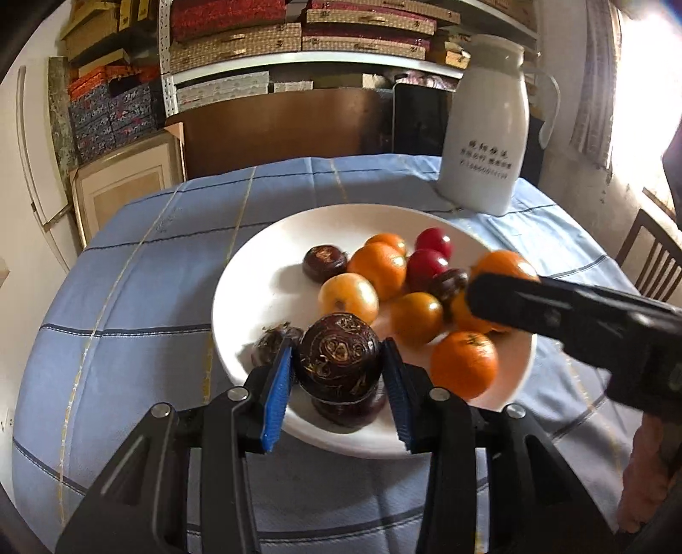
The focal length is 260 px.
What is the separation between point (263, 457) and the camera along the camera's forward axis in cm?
13.2

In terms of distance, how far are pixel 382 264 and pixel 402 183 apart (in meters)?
0.30

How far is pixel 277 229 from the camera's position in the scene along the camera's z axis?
25.3 cm

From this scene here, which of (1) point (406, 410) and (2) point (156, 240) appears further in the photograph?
(2) point (156, 240)

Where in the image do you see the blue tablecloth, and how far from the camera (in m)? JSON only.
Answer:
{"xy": [141, 298], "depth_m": 0.225}

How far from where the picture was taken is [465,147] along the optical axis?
32.0 cm

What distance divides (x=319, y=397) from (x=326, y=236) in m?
0.20

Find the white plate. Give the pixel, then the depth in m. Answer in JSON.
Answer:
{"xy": [255, 293], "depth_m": 0.213}

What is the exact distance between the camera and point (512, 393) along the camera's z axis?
12.1 centimetres

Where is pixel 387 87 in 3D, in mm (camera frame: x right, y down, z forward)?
(229, -889, 948)

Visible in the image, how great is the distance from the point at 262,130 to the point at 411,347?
1.03m

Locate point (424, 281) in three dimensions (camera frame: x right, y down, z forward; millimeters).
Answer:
(68, 0, 199)

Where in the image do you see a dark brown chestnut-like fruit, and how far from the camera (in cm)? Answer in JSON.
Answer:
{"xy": [338, 356], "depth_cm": 10.4}

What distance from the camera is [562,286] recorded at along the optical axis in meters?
0.06

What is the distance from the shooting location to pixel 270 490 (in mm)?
116

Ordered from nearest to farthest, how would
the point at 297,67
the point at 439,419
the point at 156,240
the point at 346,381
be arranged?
1. the point at 439,419
2. the point at 346,381
3. the point at 156,240
4. the point at 297,67

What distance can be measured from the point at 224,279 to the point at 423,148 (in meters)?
1.10

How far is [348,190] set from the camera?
0.41 meters

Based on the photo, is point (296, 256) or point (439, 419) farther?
point (296, 256)

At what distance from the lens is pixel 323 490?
4.64 inches
